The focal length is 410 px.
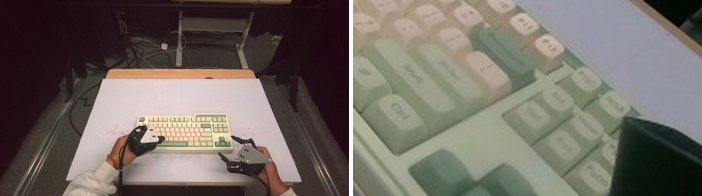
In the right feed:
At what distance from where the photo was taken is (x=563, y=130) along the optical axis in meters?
0.194

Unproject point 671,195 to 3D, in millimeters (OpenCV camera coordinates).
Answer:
(28, 20, 88)

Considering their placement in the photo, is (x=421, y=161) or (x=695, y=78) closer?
(x=421, y=161)

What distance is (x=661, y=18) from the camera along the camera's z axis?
53.3 cm

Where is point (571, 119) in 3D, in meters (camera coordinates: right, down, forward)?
(0.020, 0.011, 0.203)

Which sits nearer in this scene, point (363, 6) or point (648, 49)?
point (363, 6)

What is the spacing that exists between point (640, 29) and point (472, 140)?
0.296 metres

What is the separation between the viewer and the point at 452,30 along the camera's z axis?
0.676 feet

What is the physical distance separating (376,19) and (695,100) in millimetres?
278

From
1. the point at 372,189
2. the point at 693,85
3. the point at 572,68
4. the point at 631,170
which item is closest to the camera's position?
the point at 631,170

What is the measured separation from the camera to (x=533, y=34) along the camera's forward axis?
0.760ft

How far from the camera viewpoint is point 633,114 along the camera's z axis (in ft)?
0.757

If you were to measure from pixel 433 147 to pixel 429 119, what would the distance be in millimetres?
12

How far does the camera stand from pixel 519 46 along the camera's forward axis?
9.07 inches

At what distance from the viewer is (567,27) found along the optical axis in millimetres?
352

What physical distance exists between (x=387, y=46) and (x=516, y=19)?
8.1 cm

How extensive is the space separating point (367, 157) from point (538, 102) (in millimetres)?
88

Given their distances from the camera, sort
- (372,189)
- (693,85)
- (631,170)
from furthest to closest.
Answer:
(693,85), (372,189), (631,170)

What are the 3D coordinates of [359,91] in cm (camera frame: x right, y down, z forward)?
(-6.6, -0.3, 15.3)

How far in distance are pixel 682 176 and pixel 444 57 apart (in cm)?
12.8

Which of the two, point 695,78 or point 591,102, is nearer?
point 591,102

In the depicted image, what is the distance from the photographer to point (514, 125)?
0.187 meters

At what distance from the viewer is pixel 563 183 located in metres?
0.179
